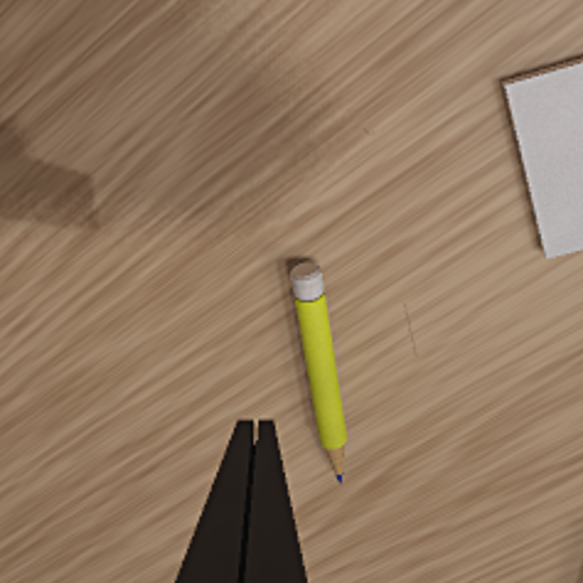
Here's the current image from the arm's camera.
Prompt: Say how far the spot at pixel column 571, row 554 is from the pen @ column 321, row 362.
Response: 13.3cm.

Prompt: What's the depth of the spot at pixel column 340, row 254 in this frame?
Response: 20.0cm.

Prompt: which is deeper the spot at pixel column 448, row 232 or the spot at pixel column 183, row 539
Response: The spot at pixel column 183, row 539.

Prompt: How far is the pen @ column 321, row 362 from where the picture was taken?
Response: 21.2cm.

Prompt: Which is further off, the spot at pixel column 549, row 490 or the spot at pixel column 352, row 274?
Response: The spot at pixel column 549, row 490.

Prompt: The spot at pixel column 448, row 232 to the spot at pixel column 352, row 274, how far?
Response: 3.2cm.

